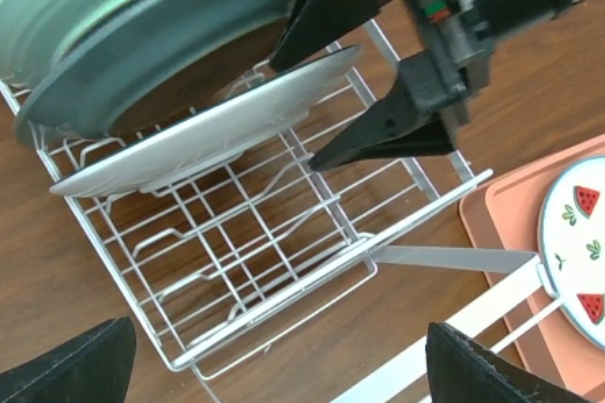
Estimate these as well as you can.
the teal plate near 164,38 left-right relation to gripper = left
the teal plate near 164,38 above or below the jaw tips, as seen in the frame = above
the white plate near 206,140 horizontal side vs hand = left
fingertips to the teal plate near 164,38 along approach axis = 15.7 cm
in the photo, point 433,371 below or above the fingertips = below
